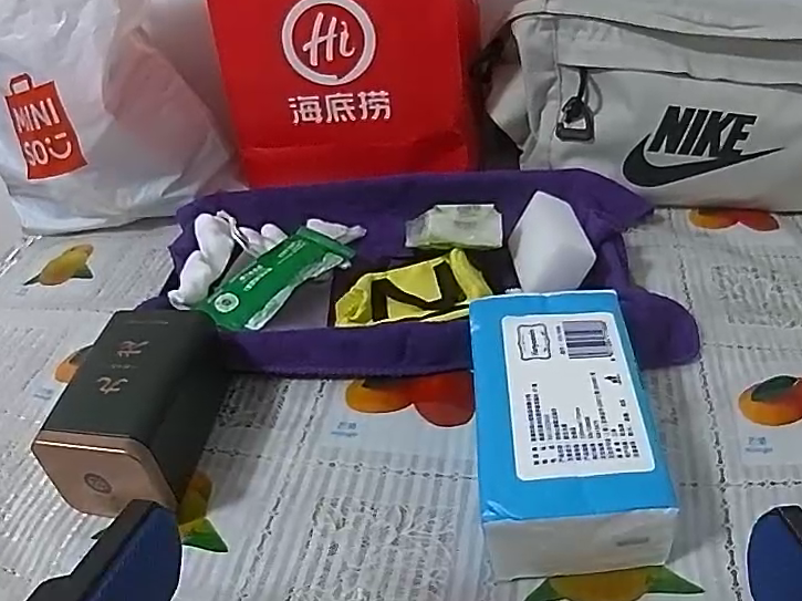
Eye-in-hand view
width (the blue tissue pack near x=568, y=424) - 8.6 centimeters
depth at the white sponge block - 44.4 centimeters
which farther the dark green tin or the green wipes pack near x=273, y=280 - the green wipes pack
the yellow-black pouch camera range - 47.1 centimeters
